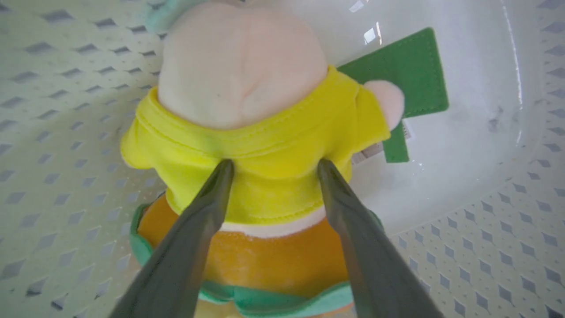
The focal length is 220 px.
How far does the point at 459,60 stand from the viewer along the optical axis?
0.123 m

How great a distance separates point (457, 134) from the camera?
143 millimetres

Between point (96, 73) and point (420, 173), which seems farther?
point (420, 173)

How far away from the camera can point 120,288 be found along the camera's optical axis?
0.414ft

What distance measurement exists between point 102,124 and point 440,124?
213mm

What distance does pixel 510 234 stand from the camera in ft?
0.421

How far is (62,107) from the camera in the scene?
0.097m

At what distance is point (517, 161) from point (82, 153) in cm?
27.0

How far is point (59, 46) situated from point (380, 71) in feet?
0.428

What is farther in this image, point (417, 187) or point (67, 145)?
point (417, 187)

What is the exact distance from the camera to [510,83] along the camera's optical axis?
11.9cm

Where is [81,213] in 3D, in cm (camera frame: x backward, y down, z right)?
(-11.9, 3.4, -11.3)

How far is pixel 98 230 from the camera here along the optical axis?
0.125 metres

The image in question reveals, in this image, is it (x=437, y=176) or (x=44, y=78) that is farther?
(x=437, y=176)

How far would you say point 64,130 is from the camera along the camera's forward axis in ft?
0.346

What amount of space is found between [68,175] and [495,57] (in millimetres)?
248

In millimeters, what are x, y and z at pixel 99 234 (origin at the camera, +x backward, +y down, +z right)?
(-125, 48, -107)

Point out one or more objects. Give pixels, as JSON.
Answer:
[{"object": "plush toy", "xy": [260, 176]}]
